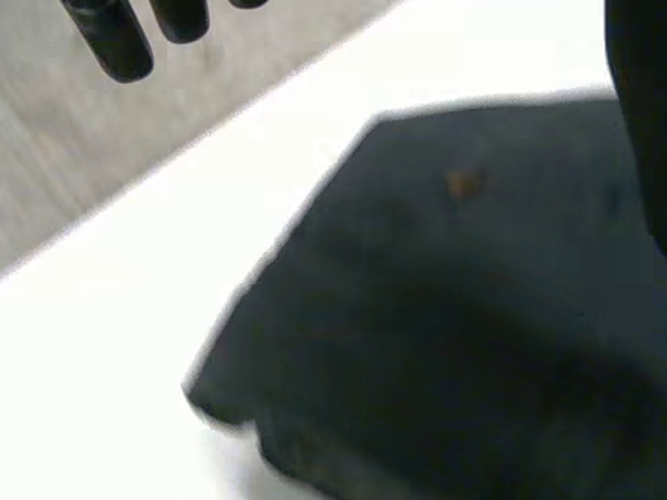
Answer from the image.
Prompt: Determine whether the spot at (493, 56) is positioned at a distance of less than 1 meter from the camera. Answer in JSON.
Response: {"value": true}

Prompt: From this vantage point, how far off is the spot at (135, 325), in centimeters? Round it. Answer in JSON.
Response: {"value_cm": 40}

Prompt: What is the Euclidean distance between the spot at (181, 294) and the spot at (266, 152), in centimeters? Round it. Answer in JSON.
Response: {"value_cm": 19}

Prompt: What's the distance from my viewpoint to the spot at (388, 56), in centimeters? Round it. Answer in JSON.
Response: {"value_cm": 63}

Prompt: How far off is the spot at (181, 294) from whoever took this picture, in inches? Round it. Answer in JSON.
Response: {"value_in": 16}

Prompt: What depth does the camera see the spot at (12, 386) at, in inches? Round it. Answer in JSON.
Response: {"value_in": 16}

